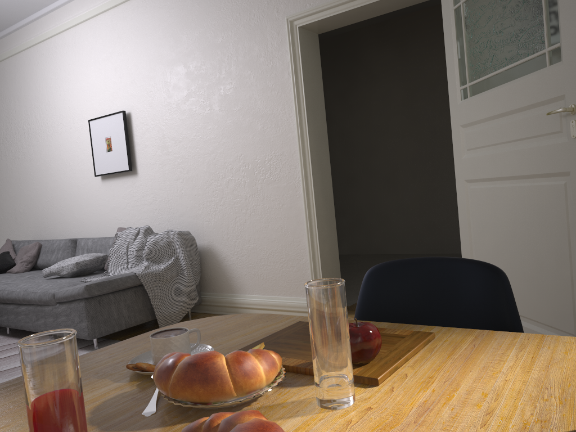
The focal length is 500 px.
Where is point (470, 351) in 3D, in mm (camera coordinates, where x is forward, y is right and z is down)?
(703, 230, 190)

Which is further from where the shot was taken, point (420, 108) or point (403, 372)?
point (420, 108)

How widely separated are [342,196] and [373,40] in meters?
2.24

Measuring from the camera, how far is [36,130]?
5737 mm

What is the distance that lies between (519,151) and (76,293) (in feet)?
9.67

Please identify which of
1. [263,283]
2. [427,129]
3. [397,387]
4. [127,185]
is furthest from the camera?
[427,129]

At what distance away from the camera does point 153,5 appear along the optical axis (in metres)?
4.44

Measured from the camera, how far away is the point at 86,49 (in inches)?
199

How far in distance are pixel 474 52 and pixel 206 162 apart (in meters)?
2.40

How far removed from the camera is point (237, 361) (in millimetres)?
586

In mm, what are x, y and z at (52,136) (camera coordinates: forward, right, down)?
(5562, -2856, -894)

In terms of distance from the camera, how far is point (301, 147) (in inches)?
144

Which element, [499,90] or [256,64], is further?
[256,64]

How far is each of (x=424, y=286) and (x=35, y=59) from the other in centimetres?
586

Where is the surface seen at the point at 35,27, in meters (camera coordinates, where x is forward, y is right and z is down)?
(5.54, -3.03, -2.10)

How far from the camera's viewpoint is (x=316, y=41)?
3.80 metres

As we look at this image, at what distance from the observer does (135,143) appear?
4761 mm

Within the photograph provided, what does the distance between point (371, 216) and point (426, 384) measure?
21.8ft

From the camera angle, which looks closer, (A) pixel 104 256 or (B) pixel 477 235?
(B) pixel 477 235

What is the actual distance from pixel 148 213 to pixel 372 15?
8.89 feet

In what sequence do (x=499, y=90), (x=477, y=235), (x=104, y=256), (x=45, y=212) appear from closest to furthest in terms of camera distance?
(x=499, y=90) < (x=477, y=235) < (x=104, y=256) < (x=45, y=212)

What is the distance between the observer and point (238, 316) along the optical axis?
104 cm

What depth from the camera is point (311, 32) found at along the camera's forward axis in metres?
3.75
